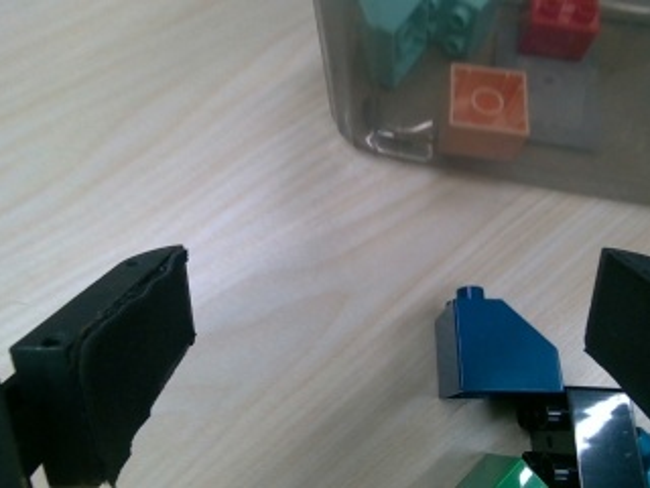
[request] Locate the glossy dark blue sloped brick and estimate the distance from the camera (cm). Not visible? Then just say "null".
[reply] [492, 350], 13.4 cm
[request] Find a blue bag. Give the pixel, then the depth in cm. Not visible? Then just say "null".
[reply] null
